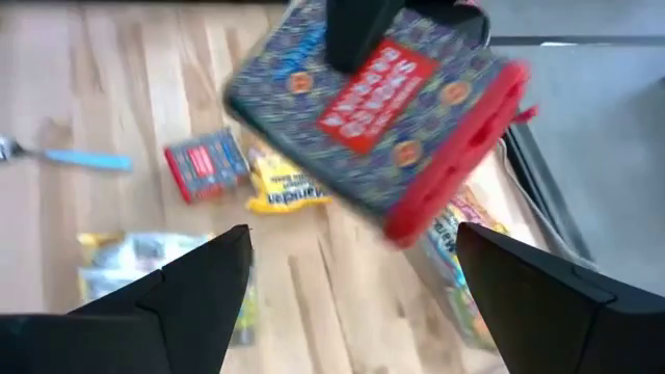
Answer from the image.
Between the spot at <176, 135> and the spot at <630, 202>, the nearer to the camera turns out to be the spot at <176, 135>.
Seen from the camera, the spot at <621, 178> lies at a depth of 1.94 m.
As the crow flies, the spot at <433, 112> to the spot at <658, 214> is 2.57 m.
From the viewpoint of this photo, the spot at <433, 112> is 0.10 m away.
